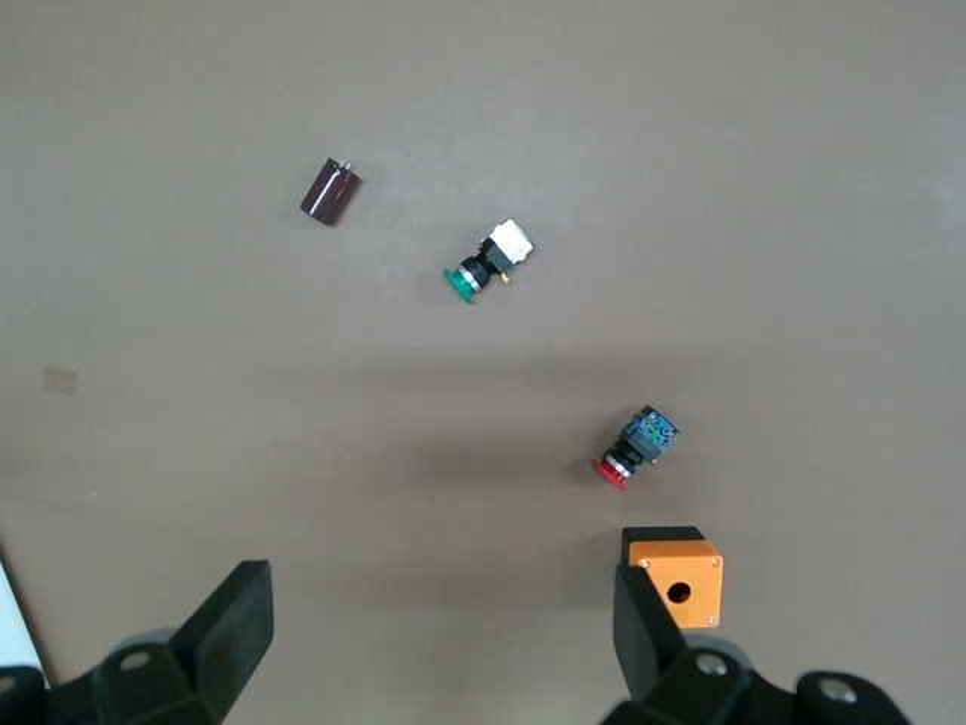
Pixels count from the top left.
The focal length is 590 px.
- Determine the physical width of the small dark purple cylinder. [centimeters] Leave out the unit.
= 3.2
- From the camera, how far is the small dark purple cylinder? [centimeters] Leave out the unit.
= 50.3
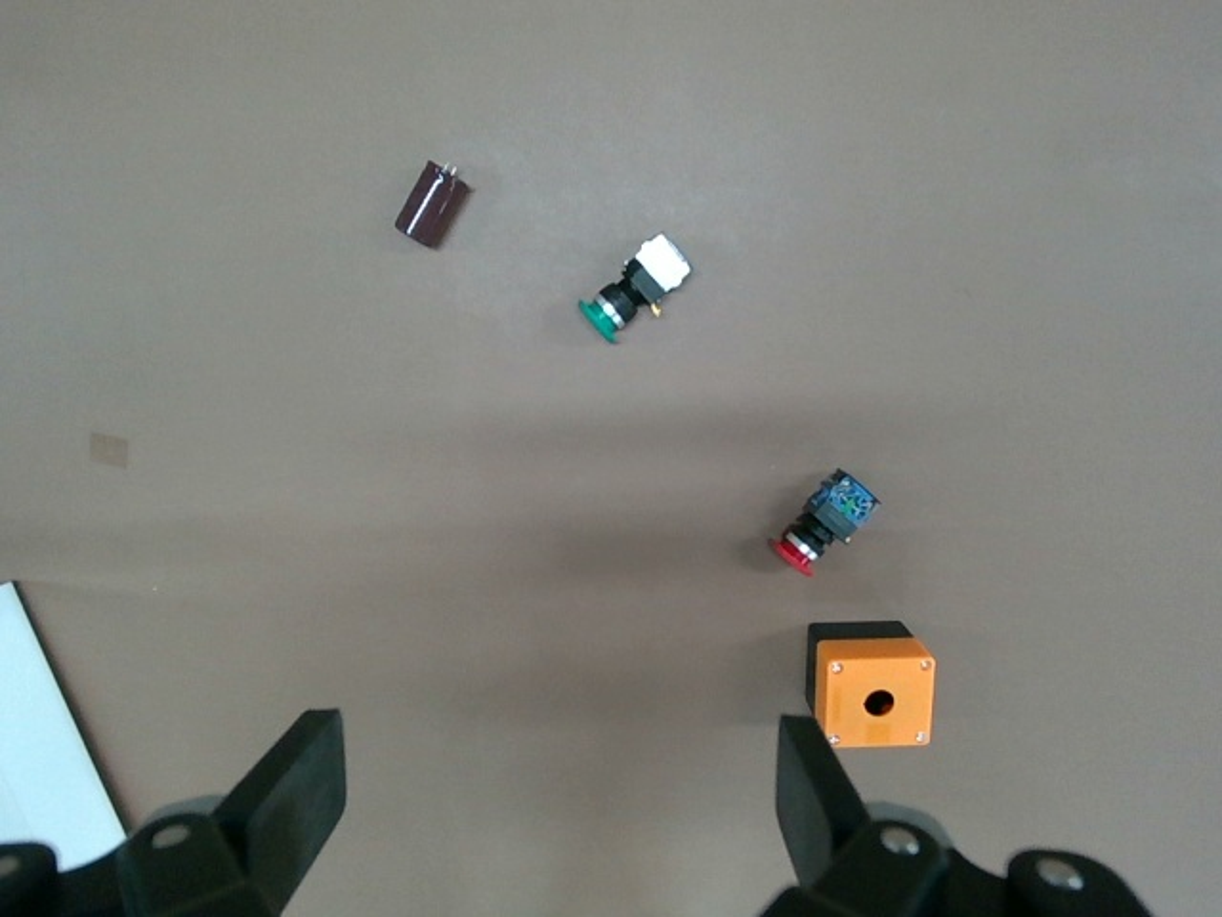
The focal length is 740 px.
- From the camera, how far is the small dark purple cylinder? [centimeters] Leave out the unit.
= 50.0
